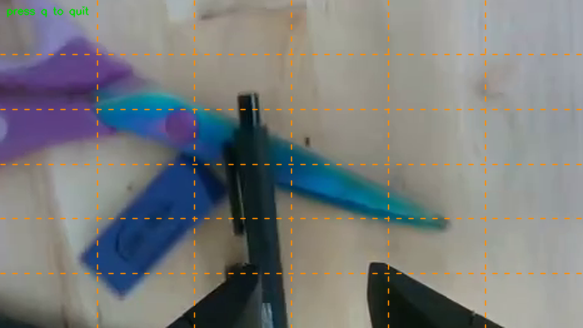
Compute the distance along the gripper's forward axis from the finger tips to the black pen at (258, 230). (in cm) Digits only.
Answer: 1.9
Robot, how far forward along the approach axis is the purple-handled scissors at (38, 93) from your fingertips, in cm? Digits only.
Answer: 2.9
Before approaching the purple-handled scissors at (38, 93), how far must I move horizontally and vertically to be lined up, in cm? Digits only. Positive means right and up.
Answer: [-8.3, +4.8]
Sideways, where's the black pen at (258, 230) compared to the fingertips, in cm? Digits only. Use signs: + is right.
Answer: -1.9
